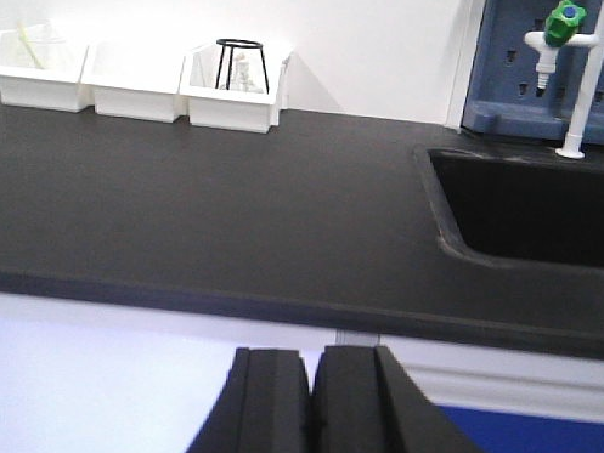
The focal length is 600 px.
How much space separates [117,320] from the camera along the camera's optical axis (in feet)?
1.72

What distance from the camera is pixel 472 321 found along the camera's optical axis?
1.641 ft

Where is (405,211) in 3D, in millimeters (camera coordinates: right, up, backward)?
(124, 18, -718)

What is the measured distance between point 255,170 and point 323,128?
0.29 m

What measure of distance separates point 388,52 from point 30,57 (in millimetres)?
632

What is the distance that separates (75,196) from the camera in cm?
67.3

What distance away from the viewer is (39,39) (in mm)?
1067

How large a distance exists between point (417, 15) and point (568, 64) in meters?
0.28

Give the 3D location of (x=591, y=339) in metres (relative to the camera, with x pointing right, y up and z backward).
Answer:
(0.237, -0.093, -0.492)

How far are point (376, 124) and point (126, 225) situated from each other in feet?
2.03

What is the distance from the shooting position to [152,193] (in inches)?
27.56

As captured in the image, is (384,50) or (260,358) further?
(384,50)

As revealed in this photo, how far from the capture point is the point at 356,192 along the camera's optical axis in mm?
766

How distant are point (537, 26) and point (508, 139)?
203 mm

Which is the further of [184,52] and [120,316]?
[184,52]

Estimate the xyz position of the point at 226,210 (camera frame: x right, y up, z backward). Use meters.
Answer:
(-0.084, 0.018, -0.674)

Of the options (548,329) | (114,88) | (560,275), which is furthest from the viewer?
(114,88)

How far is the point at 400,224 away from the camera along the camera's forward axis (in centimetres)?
68.1

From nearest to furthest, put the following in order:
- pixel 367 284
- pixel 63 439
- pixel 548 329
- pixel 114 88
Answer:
pixel 548 329 → pixel 367 284 → pixel 114 88 → pixel 63 439

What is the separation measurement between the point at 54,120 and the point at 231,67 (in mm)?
294

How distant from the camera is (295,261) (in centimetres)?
57.1

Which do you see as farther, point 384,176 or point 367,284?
point 384,176

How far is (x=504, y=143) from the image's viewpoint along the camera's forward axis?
3.447ft
